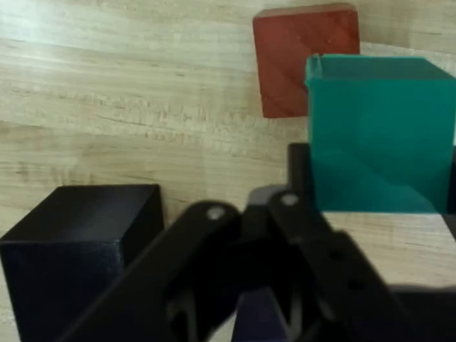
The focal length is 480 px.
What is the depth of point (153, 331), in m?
0.082
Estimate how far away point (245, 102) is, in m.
0.286
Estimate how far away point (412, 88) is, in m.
0.144
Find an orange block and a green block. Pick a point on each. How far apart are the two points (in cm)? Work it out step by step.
Orange block: at (288, 36), depth ≈ 22.0 cm
Green block: at (384, 143), depth ≈ 14.8 cm
Gap in the image plane ≈ 5.6 cm
Depth gap = 22.0 - 14.8 = 7.2 cm
Total distance = sqrt(gap in the image plane^2 + depth gap^2) = sqrt(5.6^2 + 7.2^2) = 9.1 cm
